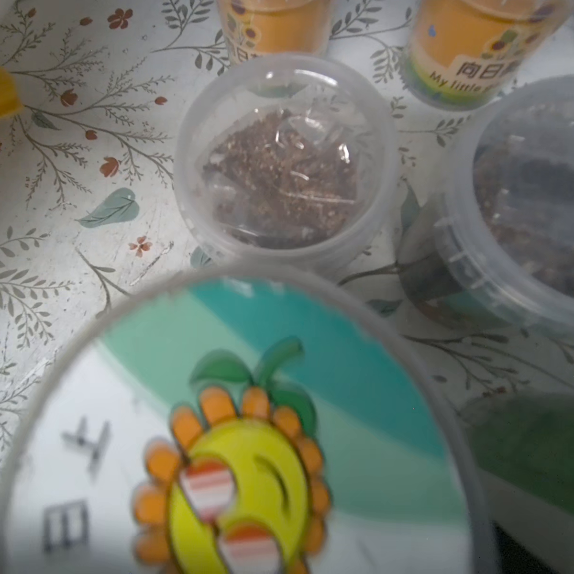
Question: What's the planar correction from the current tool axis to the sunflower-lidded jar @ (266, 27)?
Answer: Right by 0.8 cm, up by 11.8 cm.

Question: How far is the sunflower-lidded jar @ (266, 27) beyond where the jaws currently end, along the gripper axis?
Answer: Roughly 10.8 cm.

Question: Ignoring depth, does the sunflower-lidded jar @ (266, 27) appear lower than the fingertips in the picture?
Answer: No.

